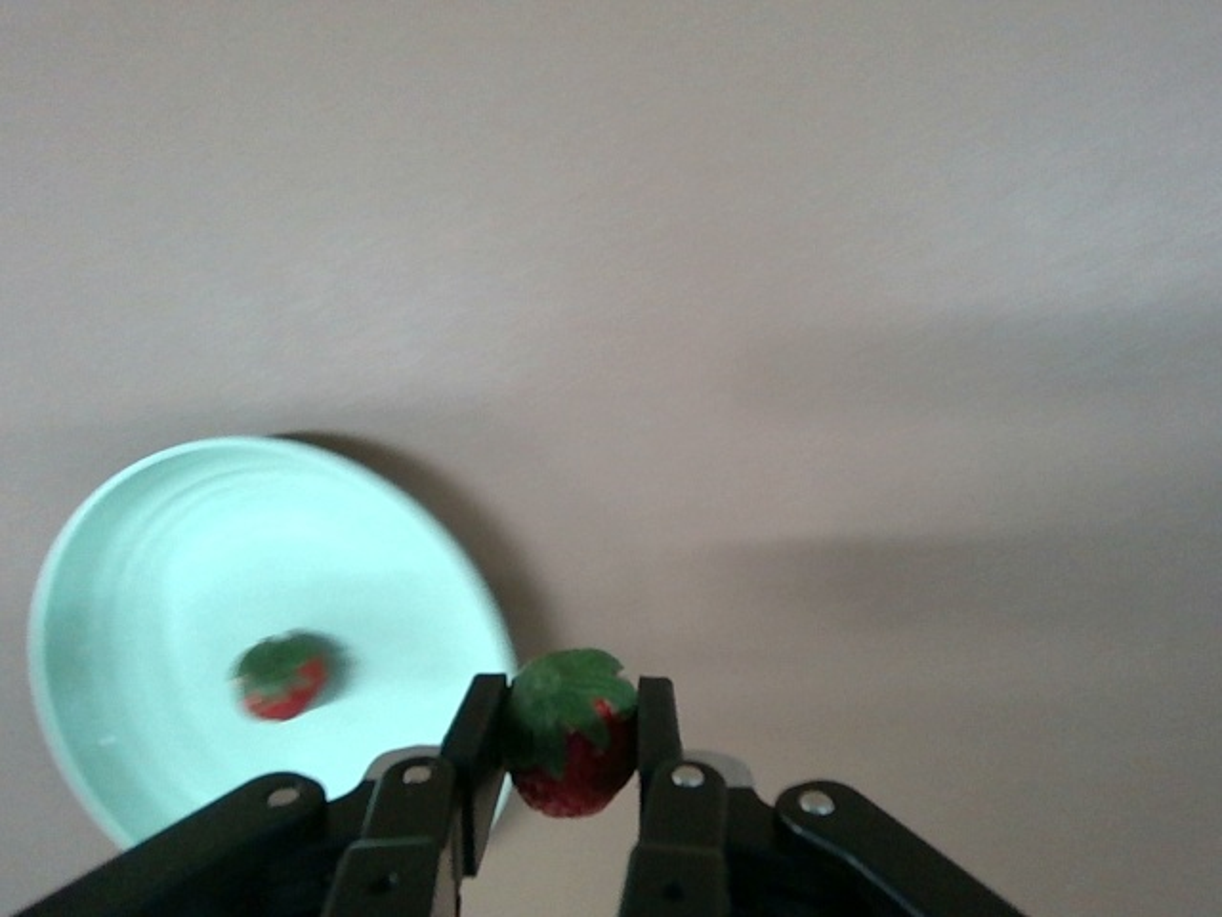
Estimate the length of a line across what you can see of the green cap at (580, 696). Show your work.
Physical size ~ 2.8 cm
Endpoints: (505, 745), (622, 669)
Size in pixels = sqrt((622 - 505)**2 + (745 - 669)**2) = 140 px
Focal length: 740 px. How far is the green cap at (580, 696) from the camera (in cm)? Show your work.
Depth = focal length * physical size / size in pixels = 740 * 2.8 / 140 = 14.8 cm
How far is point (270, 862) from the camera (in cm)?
10.2
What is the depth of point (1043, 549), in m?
0.262
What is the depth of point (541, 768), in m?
0.141
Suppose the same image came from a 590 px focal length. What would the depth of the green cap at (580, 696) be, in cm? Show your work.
Depth = focal length * physical size / size in pixels = 590 * 2.8 / 140 = 11.8 cm
